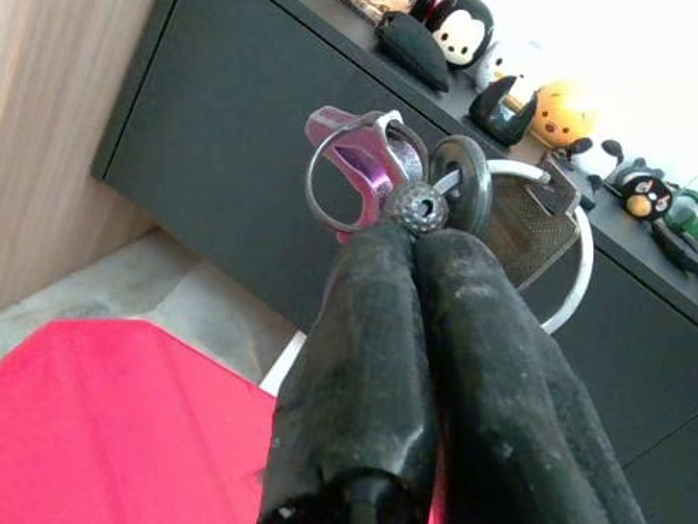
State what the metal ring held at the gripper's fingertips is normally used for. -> A metal ring like this is normally used to hold keys or small items together.
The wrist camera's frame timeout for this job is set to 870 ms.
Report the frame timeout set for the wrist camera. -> The wrist camera's frame timeout is 870 ms.
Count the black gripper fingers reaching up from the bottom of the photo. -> Two fingers
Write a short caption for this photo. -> Gripper holding a keyring near a shelf of figurines
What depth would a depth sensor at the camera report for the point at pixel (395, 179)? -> It's about 10.8 centimetres away.
